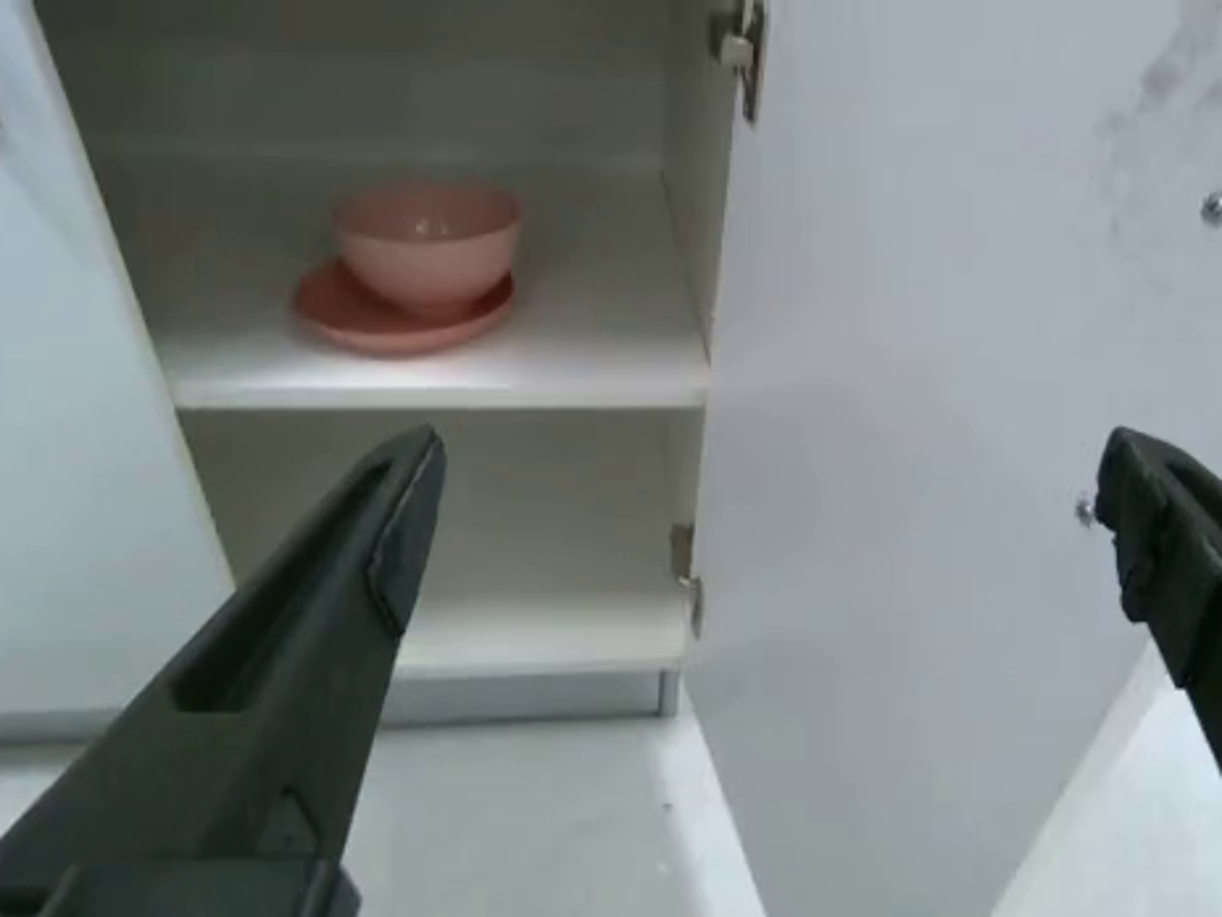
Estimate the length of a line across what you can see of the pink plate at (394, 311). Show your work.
Physical span ≈ 14.9 cm
Endpoints: (293, 299), (497, 324)
Span in pixels = sqrt((497 - 293)^2 + (324 - 299)^2) = 206 px
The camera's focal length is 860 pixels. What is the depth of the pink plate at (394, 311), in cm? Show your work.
Distance = focal length * physical span / span in pixels = 860 * 14.9 / 206 = 62.2 cm
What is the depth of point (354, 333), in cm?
60.4
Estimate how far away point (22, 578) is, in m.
0.596
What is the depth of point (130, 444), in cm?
53.7
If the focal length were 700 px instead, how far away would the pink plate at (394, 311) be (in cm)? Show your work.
Distance = focal length * physical span / span in pixels = 700 * 14.9 / 206 = 50.6 cm
